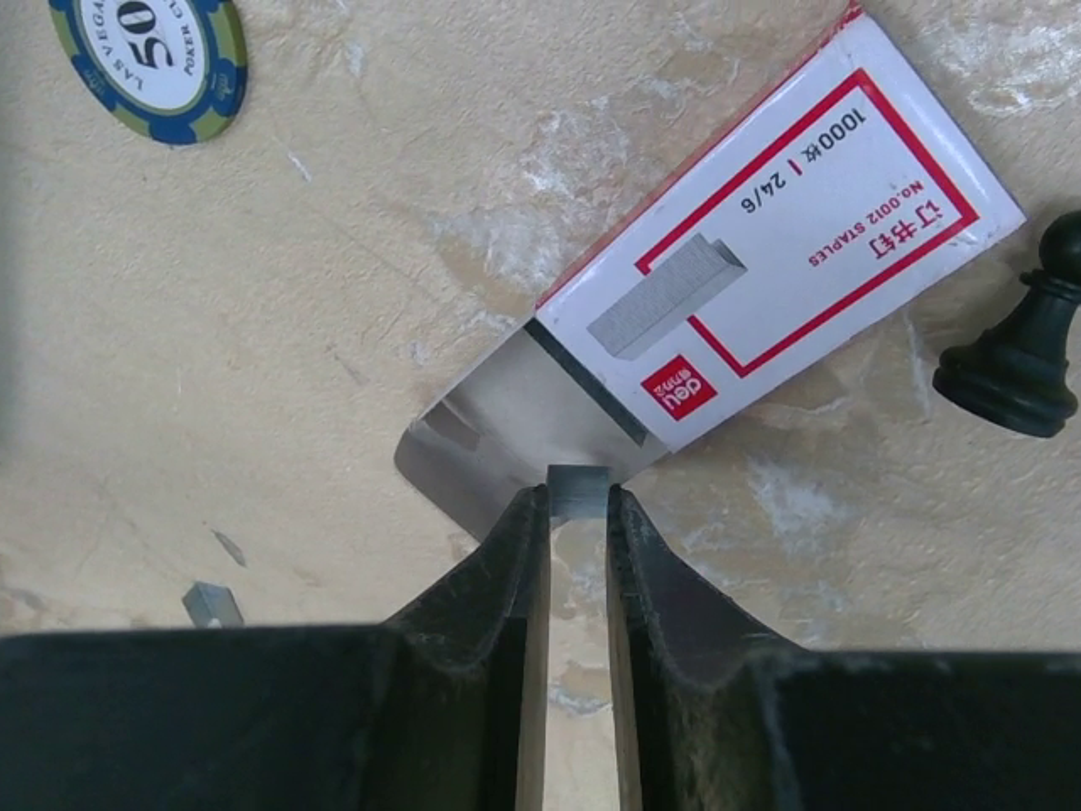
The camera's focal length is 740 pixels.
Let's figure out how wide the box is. About 0.037 meters.
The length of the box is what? About 0.092 meters.
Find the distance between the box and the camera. About 0.105 meters.
